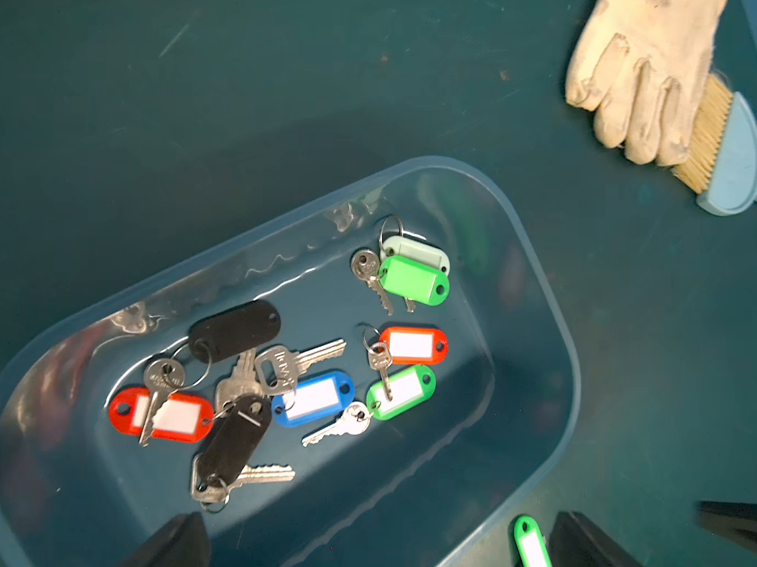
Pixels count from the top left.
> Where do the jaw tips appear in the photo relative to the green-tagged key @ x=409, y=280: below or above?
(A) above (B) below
B
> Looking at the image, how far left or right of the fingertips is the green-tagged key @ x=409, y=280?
18 millimetres to the right.
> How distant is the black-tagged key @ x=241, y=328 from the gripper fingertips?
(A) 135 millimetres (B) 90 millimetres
A
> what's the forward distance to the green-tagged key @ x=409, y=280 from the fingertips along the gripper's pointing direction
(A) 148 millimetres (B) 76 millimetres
A
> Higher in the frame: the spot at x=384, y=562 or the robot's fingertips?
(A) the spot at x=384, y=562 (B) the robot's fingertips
B
